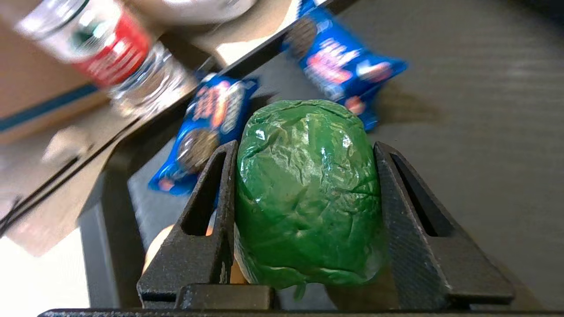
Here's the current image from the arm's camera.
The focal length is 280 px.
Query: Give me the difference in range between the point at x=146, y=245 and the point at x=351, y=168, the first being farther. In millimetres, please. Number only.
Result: 143
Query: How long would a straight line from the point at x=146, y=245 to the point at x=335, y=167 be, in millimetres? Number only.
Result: 211
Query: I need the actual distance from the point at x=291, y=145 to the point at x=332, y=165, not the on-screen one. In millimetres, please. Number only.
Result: 16
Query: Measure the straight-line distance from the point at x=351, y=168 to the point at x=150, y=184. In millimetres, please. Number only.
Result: 171
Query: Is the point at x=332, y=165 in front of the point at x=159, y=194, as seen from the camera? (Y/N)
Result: Y
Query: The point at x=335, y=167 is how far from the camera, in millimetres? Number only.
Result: 98
